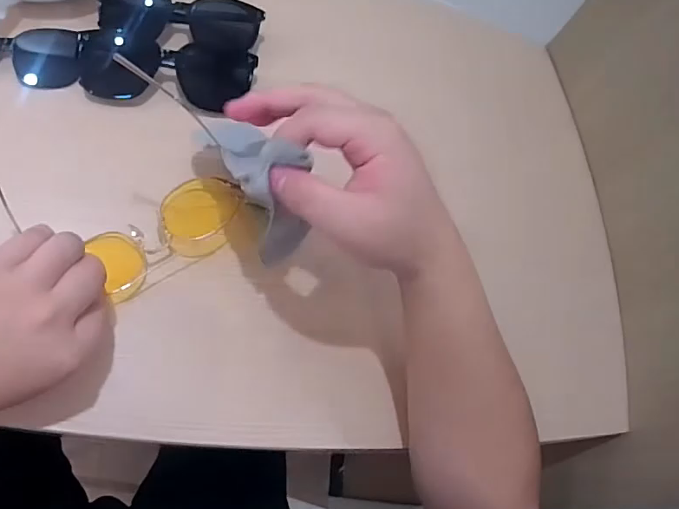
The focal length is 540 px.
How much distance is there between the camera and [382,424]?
1.261 feet

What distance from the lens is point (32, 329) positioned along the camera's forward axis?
0.744 ft

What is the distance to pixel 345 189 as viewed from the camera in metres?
0.279

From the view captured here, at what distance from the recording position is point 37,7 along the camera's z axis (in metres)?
0.389

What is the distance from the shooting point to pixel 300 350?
1.261 ft

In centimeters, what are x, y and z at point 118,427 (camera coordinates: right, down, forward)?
(-14.3, 11.7, 32.1)

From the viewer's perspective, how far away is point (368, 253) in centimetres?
28.7

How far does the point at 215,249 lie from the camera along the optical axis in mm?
382

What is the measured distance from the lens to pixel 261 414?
14.09 inches

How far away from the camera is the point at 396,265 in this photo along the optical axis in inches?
11.63
